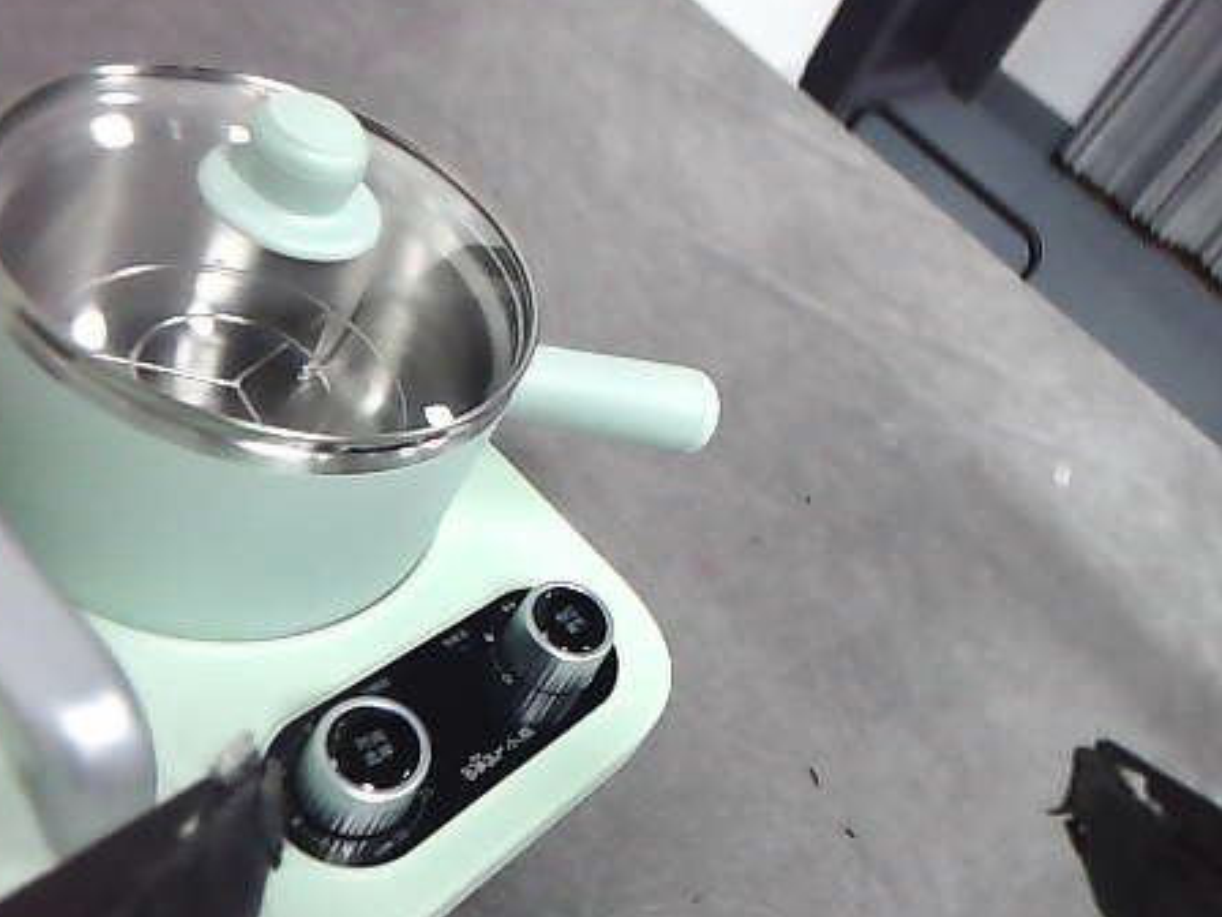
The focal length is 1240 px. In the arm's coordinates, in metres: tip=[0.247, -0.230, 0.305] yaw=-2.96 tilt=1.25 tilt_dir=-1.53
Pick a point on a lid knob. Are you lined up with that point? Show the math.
Lid knob: at (285, 186)
Spot straight below the gripper: below the picture
Offset right in the picture ≈ -0.077 m
Offset up in the picture ≈ 0.230 m
Picture right, in the arm's axes = (cos(yaw), sin(yaw)) = (cos(-2.96), sin(-2.96)) = (-0.984, -0.181)
Picture up, in the arm's axes = (-sin(yaw), cos(yaw)) = (0.181, -0.984)
Move = offset right × picture right + offset up × picture up = -0.077 × (-0.984, -0.181) + 0.230 × (0.181, -0.984) = (0.117, -0.212) m
Goal = tip + move = (0.247, -0.230) + (0.117, -0.212) = (0.364, -0.442) m
Distance to move = √(0.117² + (-0.212)²) = 0.242 m
Lined up (within 0.02 m)? 0.242 ≥ 0.02, so no
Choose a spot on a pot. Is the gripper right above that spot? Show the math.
Pot: at (249, 435)
Spot straight below the gripper: below the picture
Offset right in the picture ≈ -0.065 m
Offset up in the picture ≈ 0.167 m
Picture right, in the arm's axes = (cos(yaw), sin(yaw)) = (cos(-2.96), sin(-2.96)) = (-0.984, -0.181)
Picture up, in the arm's axes = (-sin(yaw), cos(yaw)) = (0.181, -0.984)
Move = offset right × picture right + offset up × picture up = -0.065 × (-0.984, -0.181) + 0.167 × (0.181, -0.984) = (0.094, -0.153) m
Goal = tip + move = (0.247, -0.230) + (0.094, -0.153) = (0.341, -0.383) m
Distance to move = √(0.094² + (-0.153)²) = 0.180 m
Lined up (within 0.02 m)? 0.180 ≥ 0.02, so no
